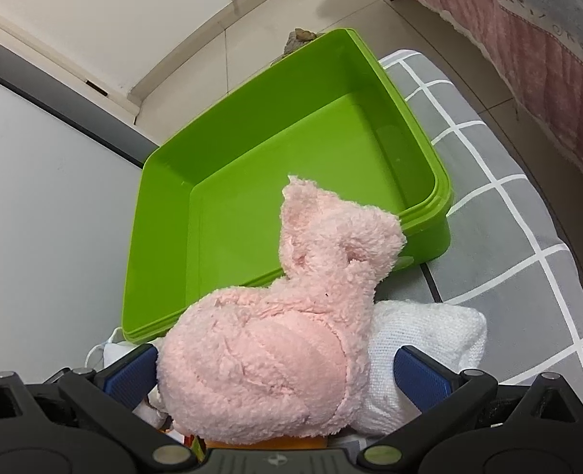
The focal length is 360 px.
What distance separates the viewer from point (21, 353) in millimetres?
337

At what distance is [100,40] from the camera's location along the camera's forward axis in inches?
51.29

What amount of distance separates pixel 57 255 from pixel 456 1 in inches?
27.14

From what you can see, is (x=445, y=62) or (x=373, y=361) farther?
(x=445, y=62)

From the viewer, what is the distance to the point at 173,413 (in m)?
0.125

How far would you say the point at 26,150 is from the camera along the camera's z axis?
1.472 ft

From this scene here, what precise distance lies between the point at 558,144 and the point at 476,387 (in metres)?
0.368

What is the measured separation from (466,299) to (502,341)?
0.110ft

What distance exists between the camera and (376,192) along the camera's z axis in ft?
0.869

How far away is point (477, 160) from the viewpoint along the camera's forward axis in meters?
0.220

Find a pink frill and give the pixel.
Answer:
(563, 50)

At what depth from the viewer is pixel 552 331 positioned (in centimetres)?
15.3

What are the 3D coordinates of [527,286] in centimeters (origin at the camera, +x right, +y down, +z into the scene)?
(13.5, 2.6, 17.2)

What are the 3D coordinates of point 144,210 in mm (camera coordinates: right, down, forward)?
(-144, -27, 333)

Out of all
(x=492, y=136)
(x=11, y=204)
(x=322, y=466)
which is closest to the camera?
(x=322, y=466)

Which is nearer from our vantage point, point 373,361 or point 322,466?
point 322,466

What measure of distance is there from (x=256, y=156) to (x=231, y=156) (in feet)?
0.102

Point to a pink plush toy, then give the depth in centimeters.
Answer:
(274, 345), 12.2 centimeters

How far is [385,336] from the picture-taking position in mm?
154
